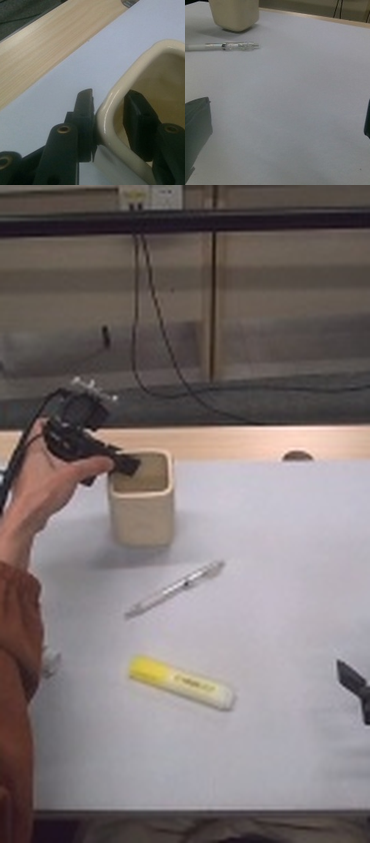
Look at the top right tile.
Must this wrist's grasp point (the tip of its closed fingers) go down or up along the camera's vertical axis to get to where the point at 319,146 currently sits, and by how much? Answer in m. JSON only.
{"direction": "down", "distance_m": 0.041}

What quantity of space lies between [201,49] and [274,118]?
20.0 centimetres

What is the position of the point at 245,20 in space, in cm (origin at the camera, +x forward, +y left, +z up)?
(32.6, 6.3, 14.2)

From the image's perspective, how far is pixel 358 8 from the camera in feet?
4.146

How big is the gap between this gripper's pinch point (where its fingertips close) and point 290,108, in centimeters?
7.0

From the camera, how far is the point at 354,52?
27.3 centimetres

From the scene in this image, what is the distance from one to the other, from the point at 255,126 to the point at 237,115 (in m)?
0.025

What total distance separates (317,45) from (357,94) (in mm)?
131

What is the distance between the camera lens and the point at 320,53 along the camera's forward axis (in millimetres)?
274

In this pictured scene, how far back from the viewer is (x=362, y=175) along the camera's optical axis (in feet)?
0.418

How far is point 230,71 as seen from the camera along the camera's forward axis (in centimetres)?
23.8

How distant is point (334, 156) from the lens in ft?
0.457

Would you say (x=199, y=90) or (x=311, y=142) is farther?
(x=199, y=90)

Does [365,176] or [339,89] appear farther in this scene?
[339,89]

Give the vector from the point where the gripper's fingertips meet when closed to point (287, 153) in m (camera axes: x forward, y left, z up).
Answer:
(0.028, -0.003, -0.045)

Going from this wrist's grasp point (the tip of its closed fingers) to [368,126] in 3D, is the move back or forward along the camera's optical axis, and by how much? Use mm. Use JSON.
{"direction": "back", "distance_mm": 19}

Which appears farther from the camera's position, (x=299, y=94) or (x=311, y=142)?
(x=299, y=94)

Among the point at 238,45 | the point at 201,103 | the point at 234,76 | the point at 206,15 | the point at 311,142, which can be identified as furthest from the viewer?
the point at 206,15

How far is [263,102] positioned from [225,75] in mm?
80

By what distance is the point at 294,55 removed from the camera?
0.880 ft

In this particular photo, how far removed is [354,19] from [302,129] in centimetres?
143.1

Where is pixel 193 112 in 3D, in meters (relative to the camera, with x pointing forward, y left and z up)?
(0.071, 0.036, -0.009)

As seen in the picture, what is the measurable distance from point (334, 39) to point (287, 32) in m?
0.092

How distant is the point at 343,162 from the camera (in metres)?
0.135

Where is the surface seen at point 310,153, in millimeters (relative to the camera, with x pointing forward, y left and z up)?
(142, -28, -51)

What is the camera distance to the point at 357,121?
166 millimetres

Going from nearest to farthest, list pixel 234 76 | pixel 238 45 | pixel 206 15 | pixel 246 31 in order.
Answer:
pixel 234 76, pixel 238 45, pixel 246 31, pixel 206 15
